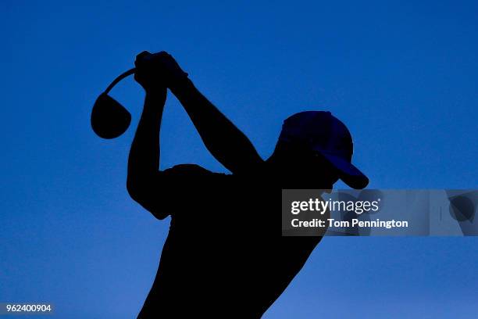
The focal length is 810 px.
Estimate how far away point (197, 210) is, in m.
1.796
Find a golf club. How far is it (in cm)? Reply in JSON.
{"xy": [110, 112], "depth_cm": 184.4}
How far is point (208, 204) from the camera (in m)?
1.808
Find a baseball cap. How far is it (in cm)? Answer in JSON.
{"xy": [325, 142], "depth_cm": 187.9}
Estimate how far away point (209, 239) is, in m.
1.781
